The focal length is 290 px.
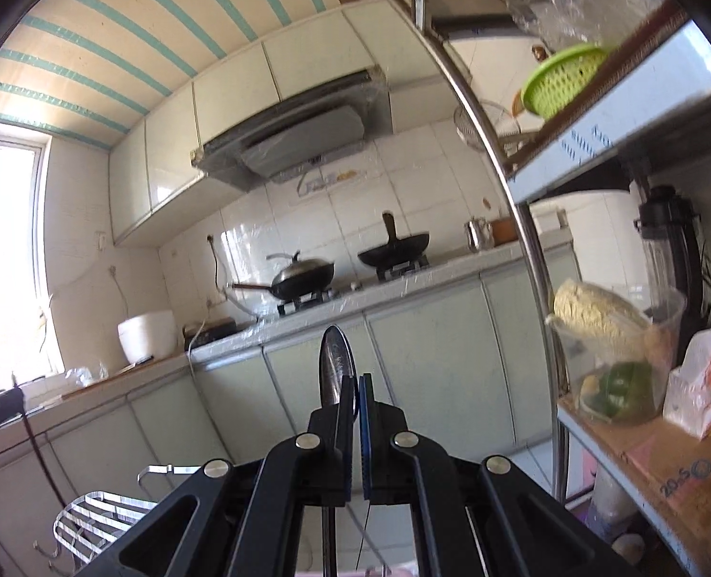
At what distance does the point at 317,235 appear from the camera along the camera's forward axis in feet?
4.946

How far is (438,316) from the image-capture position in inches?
35.02

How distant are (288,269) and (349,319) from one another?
1.400ft

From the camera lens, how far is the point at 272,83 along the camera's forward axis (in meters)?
1.102

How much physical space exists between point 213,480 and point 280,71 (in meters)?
1.534

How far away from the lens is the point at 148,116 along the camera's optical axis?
4.055 ft

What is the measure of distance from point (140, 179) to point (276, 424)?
4.829 ft

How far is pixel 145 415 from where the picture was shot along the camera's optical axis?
2.431ft

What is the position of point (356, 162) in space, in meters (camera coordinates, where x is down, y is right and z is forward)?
(-0.662, 0.006, 1.458)

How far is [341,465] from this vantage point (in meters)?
0.072

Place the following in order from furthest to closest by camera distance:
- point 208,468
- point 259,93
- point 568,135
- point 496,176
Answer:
point 259,93
point 496,176
point 568,135
point 208,468

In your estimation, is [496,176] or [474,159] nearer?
[496,176]

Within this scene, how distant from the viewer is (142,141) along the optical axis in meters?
1.246

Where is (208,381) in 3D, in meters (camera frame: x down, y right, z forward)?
(0.360, -0.588, 1.033)

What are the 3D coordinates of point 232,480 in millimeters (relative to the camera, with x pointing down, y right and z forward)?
(50, -33, 61)

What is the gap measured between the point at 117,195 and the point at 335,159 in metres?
1.344

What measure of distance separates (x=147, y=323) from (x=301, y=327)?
753 mm

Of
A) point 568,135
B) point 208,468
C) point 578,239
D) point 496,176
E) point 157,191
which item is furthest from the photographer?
point 157,191

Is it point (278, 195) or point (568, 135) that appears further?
point (278, 195)

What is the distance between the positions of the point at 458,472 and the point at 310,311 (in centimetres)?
89.7

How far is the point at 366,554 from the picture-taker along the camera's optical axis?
64.5 cm

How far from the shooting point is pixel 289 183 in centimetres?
152.1
